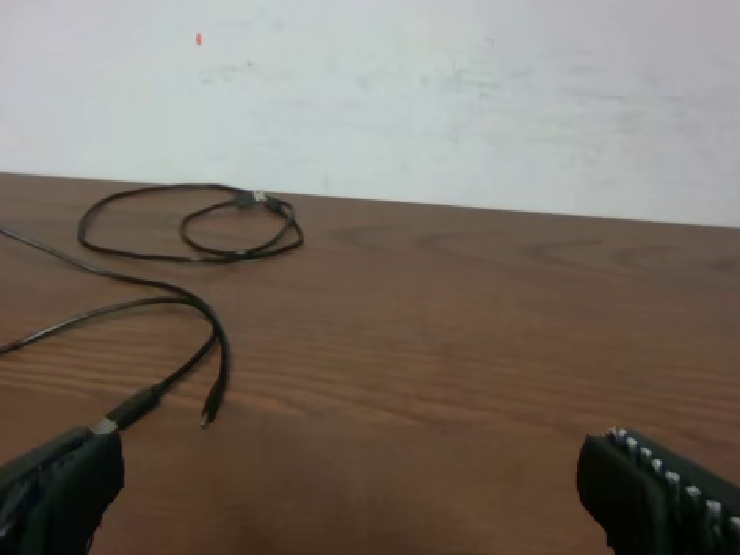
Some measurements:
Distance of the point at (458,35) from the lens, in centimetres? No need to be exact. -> 52
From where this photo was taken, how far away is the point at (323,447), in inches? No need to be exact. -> 12
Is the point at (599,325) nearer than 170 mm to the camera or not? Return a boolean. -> false
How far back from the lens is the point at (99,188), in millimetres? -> 587
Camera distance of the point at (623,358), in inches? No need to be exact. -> 15
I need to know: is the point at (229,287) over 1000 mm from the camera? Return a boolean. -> false
